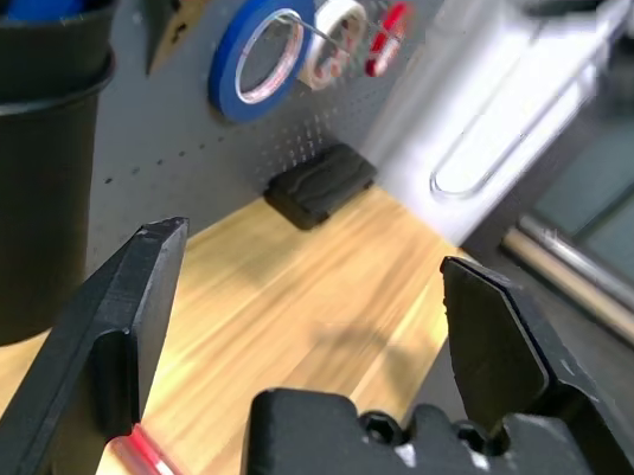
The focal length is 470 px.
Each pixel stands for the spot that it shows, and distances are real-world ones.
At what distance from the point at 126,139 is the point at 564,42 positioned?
759 mm

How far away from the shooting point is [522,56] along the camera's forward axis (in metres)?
0.805

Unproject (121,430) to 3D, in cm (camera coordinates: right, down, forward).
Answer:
(-3.7, 3.7, 8.7)

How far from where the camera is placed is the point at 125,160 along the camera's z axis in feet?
1.068

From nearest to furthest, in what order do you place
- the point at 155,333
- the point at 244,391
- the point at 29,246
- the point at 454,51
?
the point at 155,333 < the point at 29,246 < the point at 244,391 < the point at 454,51

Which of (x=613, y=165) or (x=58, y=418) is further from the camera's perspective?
(x=613, y=165)

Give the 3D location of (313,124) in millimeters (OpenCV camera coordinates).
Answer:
(-6, -142, 588)

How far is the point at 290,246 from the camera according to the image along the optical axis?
1.869 ft

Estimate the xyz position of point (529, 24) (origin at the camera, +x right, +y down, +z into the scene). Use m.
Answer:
(0.346, -0.350, 0.777)

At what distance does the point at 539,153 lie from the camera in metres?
0.947

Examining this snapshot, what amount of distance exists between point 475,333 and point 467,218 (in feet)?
3.354

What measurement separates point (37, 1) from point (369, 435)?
0.150 metres

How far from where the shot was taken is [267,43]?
0.369 meters

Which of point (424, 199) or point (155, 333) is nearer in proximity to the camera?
point (155, 333)

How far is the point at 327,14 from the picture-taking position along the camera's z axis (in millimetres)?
401

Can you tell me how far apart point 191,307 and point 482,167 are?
724 mm

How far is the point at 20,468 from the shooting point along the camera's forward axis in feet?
0.182

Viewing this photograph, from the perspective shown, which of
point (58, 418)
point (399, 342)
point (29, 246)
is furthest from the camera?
point (399, 342)

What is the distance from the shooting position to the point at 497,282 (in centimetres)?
10.4

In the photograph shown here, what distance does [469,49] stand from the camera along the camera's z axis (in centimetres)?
83.1

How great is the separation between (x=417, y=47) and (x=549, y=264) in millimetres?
1441

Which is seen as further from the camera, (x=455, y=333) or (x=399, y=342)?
(x=399, y=342)

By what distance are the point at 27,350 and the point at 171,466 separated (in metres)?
0.147
